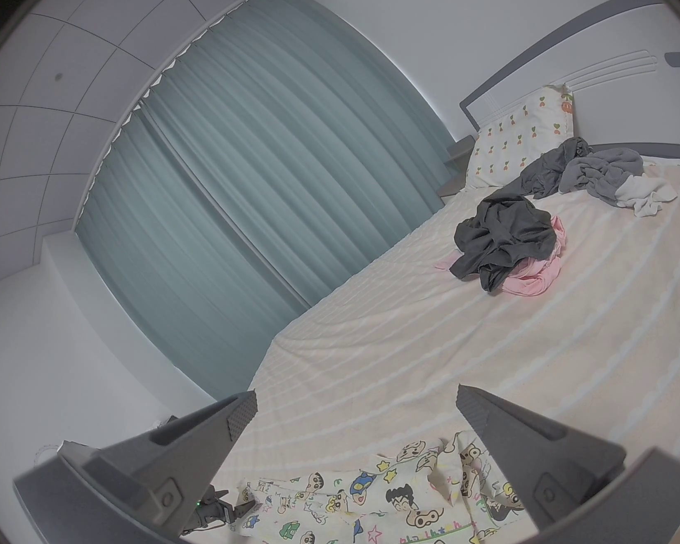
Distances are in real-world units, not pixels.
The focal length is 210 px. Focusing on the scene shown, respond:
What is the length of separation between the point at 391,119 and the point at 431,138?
0.34 metres

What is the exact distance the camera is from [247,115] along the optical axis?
4.296ft

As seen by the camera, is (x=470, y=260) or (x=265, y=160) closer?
(x=470, y=260)

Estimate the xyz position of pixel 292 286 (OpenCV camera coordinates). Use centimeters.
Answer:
(-36.8, 11.0, 163.4)

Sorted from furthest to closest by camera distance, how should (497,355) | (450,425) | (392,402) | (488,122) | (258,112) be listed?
(258,112)
(488,122)
(392,402)
(497,355)
(450,425)

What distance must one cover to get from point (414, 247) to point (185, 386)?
8.217 feet

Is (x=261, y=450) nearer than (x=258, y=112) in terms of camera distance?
Yes

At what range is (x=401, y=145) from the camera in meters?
1.41

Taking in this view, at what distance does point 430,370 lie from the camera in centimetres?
38.0

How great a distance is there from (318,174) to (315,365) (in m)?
1.24

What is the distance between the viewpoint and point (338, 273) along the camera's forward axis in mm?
1621

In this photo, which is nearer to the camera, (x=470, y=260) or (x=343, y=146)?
(x=470, y=260)

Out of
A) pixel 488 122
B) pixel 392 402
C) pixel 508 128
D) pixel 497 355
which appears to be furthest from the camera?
pixel 488 122

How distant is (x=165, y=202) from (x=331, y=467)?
2052 millimetres

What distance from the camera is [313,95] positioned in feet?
4.21

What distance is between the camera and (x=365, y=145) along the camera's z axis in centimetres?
138.5

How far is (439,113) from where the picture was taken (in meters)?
1.27

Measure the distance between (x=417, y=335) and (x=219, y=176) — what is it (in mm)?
1679

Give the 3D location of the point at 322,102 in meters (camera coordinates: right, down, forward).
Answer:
(-0.135, -1.210, 1.301)

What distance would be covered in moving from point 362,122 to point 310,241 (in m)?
0.94

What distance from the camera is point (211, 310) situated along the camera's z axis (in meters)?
1.71

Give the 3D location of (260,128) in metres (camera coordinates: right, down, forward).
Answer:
(-0.575, -1.036, 1.341)

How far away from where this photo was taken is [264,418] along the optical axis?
0.65 meters
